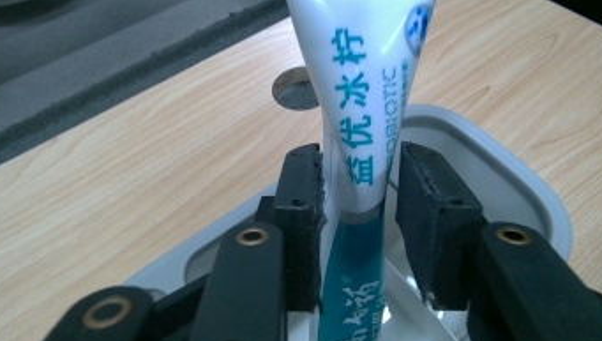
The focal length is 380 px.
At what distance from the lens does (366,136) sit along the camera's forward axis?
0.082 m

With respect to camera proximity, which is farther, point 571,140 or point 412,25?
point 571,140

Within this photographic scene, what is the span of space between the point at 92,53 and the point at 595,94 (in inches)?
55.18

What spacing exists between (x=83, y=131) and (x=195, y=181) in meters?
0.108

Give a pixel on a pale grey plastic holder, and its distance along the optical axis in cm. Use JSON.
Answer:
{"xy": [512, 181], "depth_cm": 12.8}

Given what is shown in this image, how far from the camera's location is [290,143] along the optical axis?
0.280 metres

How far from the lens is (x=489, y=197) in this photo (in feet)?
0.455

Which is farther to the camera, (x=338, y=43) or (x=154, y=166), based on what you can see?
(x=154, y=166)

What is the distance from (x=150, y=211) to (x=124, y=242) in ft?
0.082

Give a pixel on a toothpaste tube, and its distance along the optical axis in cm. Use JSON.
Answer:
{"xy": [362, 108], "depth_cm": 7.8}

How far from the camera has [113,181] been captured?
0.909 feet

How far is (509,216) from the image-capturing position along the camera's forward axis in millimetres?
134

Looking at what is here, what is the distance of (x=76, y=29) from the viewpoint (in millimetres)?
1365

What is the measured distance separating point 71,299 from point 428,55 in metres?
0.310

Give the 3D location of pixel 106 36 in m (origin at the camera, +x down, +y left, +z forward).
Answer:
(-0.464, 0.667, 1.332)

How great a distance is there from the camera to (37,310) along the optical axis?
23.4 cm

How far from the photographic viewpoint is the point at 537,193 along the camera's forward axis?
12.0 cm

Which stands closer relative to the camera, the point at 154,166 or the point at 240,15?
the point at 154,166

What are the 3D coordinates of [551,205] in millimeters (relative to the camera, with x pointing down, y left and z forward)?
(11, -80, 117)
